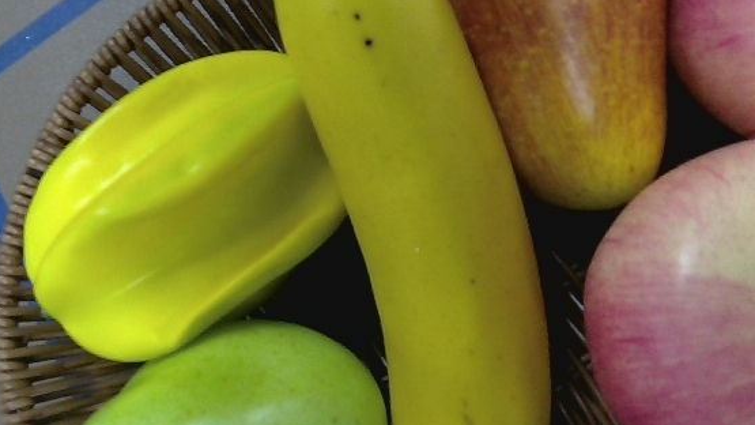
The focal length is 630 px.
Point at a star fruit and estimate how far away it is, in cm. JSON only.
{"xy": [170, 205], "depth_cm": 14.9}
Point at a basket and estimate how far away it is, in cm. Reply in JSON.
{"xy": [178, 49], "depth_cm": 20.0}
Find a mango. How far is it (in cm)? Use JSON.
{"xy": [565, 55], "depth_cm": 14.6}
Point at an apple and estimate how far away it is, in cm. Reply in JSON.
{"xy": [689, 339], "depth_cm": 12.7}
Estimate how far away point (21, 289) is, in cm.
19.7
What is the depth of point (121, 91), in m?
0.20
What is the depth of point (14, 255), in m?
0.20
